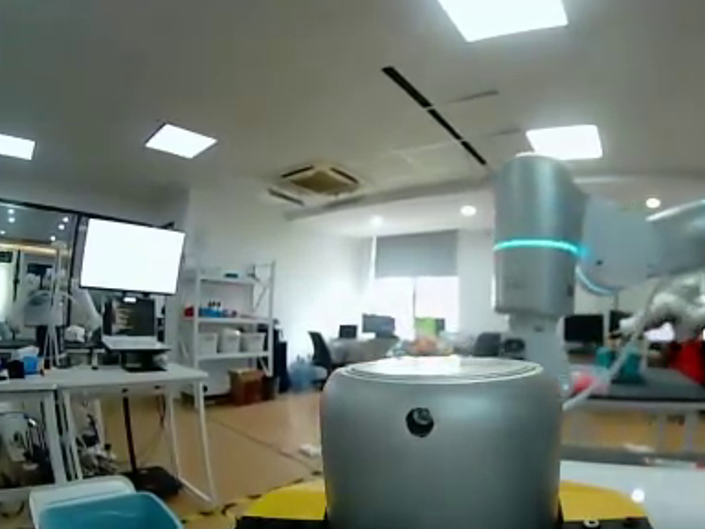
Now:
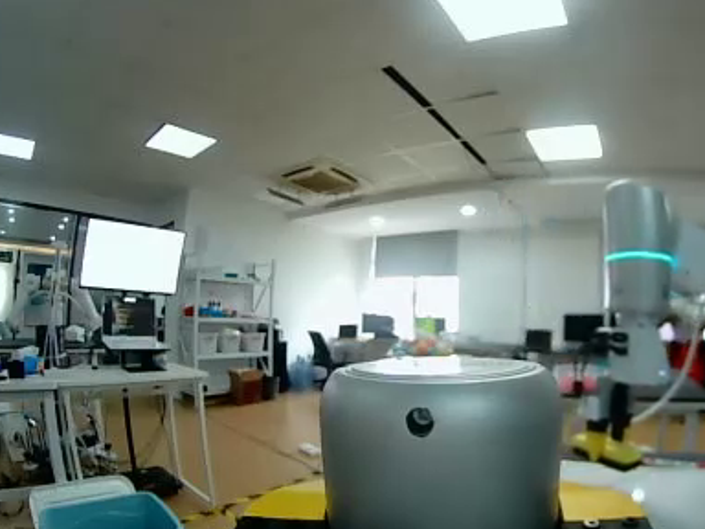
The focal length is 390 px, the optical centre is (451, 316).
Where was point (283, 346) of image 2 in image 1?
[283, 346]
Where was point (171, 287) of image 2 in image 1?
[171, 287]
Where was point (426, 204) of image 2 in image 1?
[426, 205]
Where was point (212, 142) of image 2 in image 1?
[212, 142]
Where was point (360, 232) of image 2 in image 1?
[360, 232]
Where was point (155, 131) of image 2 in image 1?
[154, 131]
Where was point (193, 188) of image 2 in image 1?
[194, 188]
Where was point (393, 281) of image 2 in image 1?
[393, 282]
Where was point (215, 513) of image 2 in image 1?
[215, 513]
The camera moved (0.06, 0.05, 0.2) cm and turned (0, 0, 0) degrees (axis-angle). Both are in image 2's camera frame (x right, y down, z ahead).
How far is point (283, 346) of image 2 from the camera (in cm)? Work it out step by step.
In image 1: (283, 346)
Lens distortion: too large to triangulate
Depth by eye ~ 487.6 cm
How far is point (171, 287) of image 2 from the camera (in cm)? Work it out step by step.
In image 1: (171, 287)
Lens distortion: too large to triangulate
Depth by eye ~ 174.1 cm
